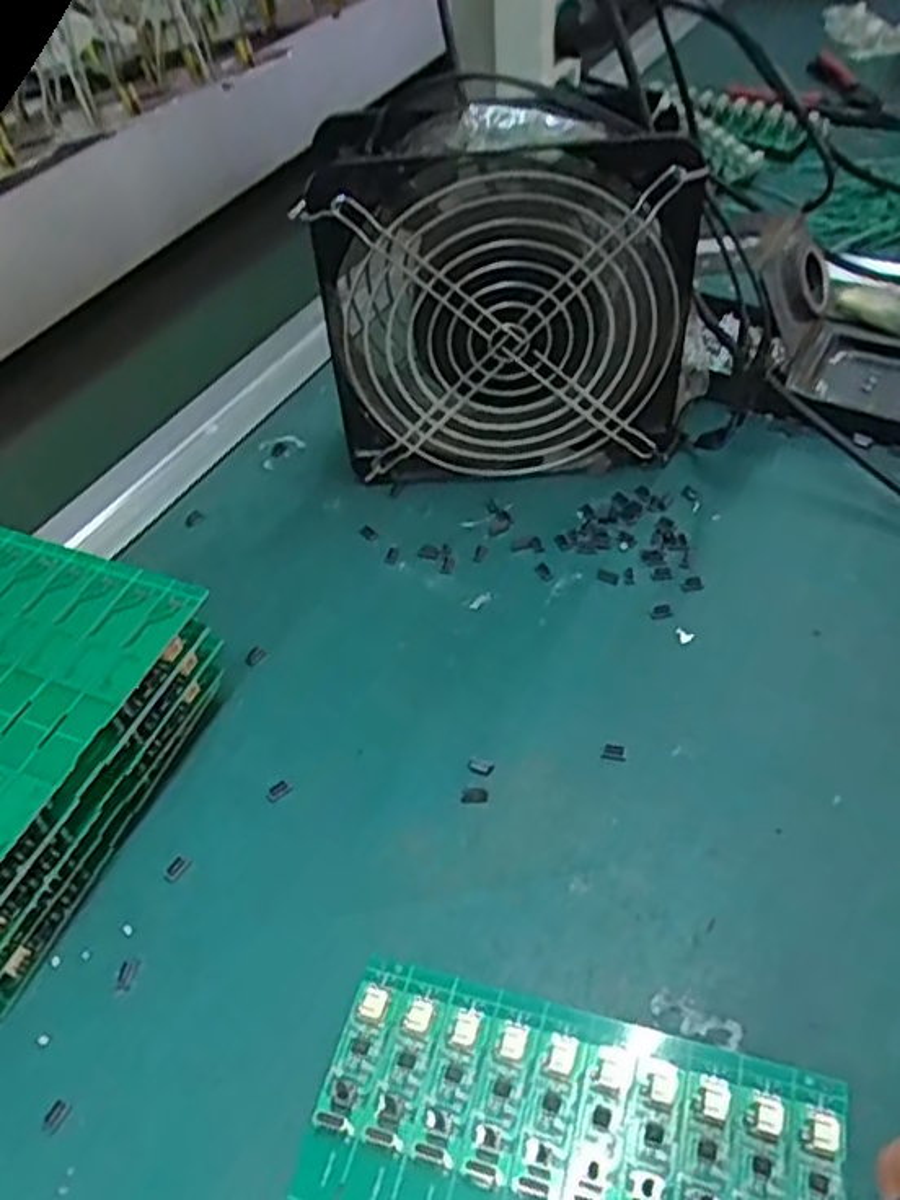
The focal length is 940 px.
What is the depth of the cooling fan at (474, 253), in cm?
40.2
